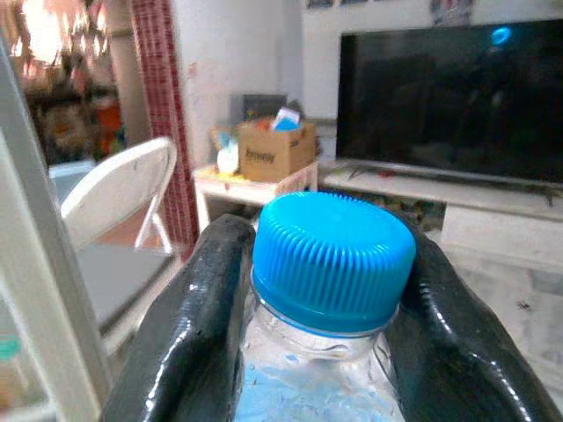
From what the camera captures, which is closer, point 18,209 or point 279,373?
point 279,373

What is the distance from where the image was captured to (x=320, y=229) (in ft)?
0.218

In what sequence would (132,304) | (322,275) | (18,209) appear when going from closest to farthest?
(322,275) → (18,209) → (132,304)

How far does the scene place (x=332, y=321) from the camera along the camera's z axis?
64 millimetres

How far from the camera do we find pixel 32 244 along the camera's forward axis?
481mm

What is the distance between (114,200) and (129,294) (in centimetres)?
24.0

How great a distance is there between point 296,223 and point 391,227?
0.066 ft

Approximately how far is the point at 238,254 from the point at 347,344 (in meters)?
0.028

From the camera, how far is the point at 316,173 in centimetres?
176.9

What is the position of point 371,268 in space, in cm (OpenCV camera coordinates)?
(1.5, 1.1, 6.0)

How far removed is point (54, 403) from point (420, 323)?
2.338 ft

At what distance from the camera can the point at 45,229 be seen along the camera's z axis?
0.503 metres

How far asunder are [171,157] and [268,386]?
868mm

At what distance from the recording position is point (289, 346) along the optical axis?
0.235 ft

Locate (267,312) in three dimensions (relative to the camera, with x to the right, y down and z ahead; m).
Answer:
(-0.003, 0.021, 0.069)

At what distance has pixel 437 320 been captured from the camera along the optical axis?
60 millimetres

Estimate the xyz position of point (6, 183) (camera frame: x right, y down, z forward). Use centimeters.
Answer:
(-34.7, -2.9, 44.2)

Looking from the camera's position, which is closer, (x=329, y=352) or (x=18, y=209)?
(x=329, y=352)

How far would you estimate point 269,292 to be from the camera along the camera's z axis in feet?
0.219

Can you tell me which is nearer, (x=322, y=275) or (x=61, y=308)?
(x=322, y=275)

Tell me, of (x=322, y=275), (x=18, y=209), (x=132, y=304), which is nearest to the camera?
(x=322, y=275)

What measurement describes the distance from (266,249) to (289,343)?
2.0 cm

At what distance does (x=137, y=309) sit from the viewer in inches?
31.52
